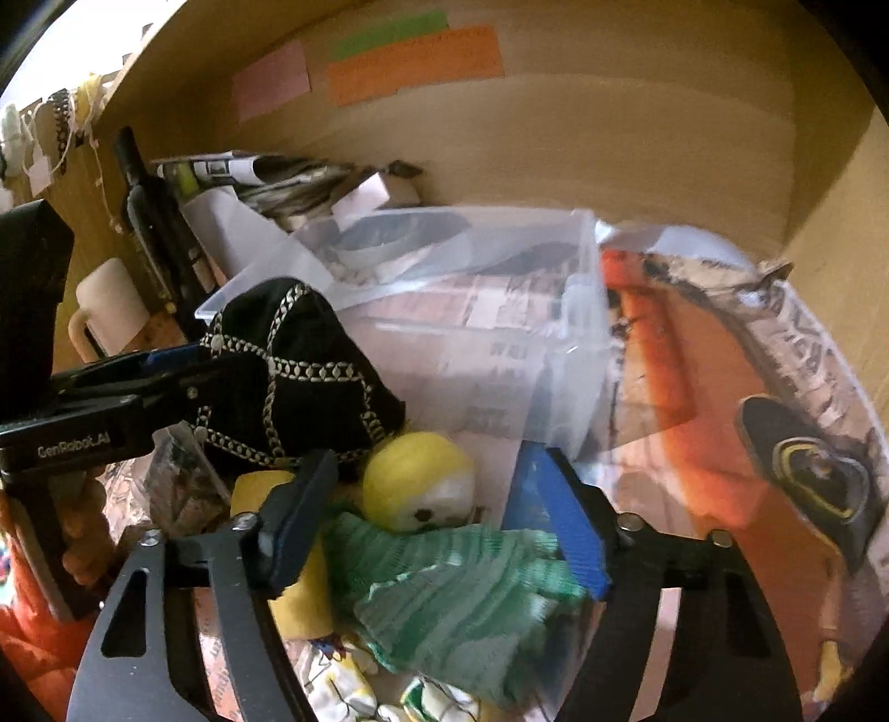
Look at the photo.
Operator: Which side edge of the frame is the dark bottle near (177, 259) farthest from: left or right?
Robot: right
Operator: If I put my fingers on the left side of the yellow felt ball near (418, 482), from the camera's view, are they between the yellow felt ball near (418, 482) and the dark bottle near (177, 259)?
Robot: yes
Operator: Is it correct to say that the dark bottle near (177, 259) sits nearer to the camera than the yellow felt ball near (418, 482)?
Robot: no
